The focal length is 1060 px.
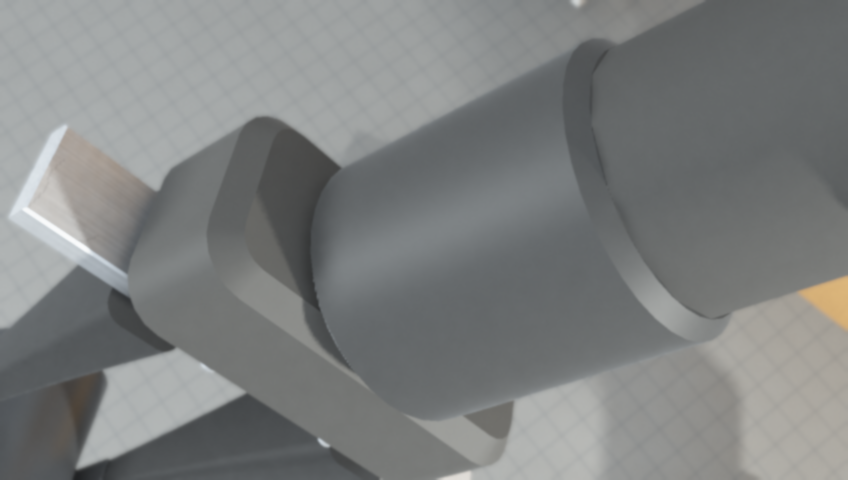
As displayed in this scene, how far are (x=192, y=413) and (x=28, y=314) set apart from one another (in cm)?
42.4

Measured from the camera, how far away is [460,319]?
0.18 metres

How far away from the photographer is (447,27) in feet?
2.46

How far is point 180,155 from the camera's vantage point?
722 millimetres

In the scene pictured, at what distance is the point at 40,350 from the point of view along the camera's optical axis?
234 mm

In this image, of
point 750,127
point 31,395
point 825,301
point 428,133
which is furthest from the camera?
point 825,301

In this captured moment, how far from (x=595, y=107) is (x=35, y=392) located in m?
0.20

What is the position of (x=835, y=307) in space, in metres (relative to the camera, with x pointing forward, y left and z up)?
(0.668, -0.259, -0.042)

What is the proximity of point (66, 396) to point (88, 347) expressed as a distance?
0.300ft

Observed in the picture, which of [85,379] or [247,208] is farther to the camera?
[85,379]

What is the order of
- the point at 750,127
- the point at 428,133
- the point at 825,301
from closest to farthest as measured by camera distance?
the point at 750,127 → the point at 428,133 → the point at 825,301

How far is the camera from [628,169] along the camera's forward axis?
15.8 centimetres

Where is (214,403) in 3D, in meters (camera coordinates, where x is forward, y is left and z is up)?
(0.669, 0.132, -0.103)

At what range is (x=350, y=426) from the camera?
0.22m

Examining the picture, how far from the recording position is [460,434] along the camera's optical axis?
0.22 m

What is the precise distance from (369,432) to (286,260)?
47 millimetres

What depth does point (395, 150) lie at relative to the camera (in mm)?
194

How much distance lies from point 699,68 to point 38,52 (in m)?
0.68

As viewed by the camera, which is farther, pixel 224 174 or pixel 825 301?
pixel 825 301

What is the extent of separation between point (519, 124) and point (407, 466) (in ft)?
0.30

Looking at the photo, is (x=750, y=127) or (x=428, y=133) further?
(x=428, y=133)

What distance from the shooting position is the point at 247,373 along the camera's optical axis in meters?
0.21

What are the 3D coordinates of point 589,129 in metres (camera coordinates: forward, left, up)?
(0.163, -0.025, 0.017)
